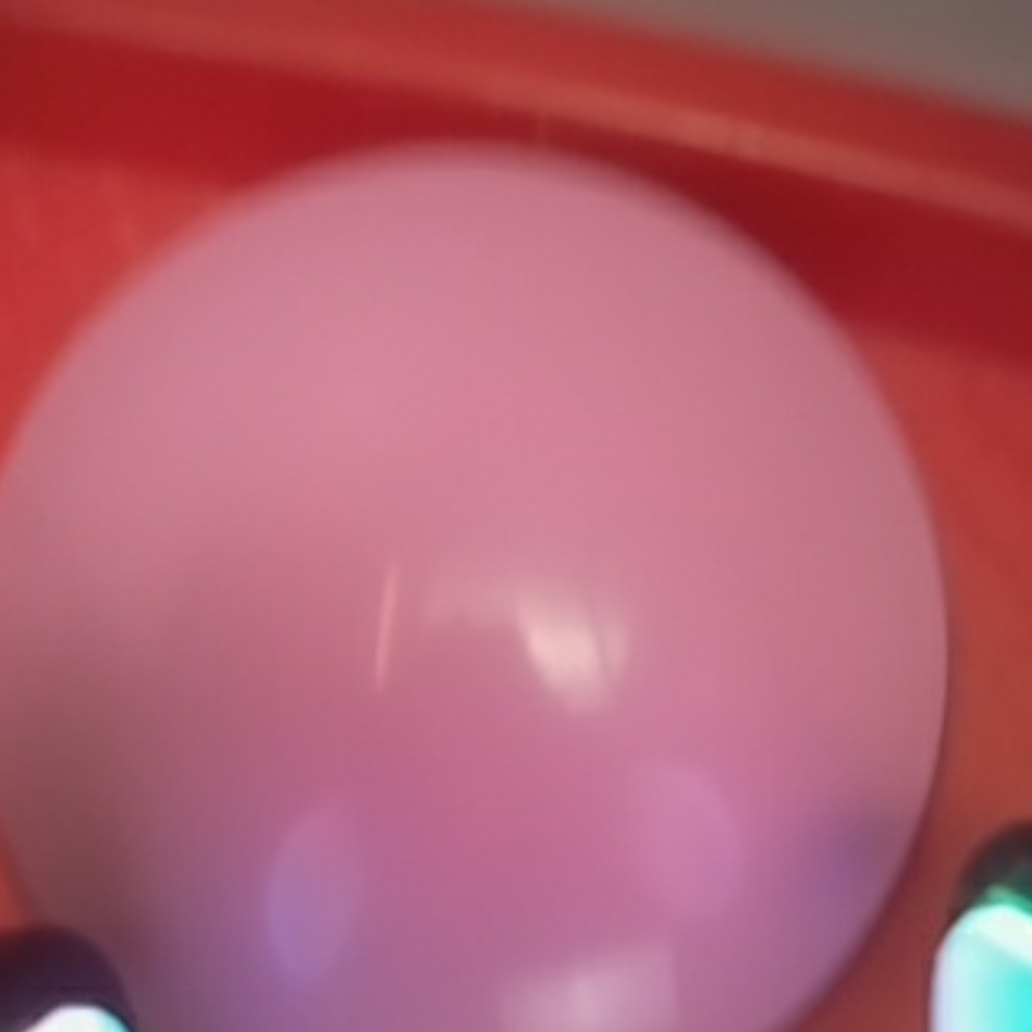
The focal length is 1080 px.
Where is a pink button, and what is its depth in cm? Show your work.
Position in the image: (449, 628)
Edge pixels: (103, 942), (847, 346)
Size in pixels = sqrt((847 - 103)**2 + (942 - 346)**2) = 953 px
Real size ~ 6.6 cm
Distance = focal length * real size / size in pixels = 1080 * 6.6 / 953 = 7.5 cm
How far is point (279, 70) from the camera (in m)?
0.10
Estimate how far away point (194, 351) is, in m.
0.07
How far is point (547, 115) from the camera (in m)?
0.10
